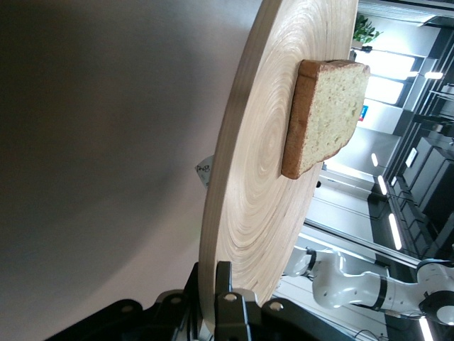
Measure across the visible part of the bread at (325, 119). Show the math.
True span ~ 8.5 cm
Opposite edges: (317, 163), (336, 60)
Apparent span = sqrt((336 - 317)**2 + (163 - 60)**2) = 105 px
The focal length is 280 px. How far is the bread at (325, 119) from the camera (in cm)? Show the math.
Depth = focal length * true span / apparent span = 280 * 8.5 / 105 = 22.7 cm
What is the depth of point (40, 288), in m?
0.213
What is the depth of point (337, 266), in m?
0.932
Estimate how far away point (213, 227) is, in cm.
12.0
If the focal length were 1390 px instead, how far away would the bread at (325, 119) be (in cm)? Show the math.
Depth = focal length * true span / apparent span = 1390 * 8.5 / 105 = 112.5 cm
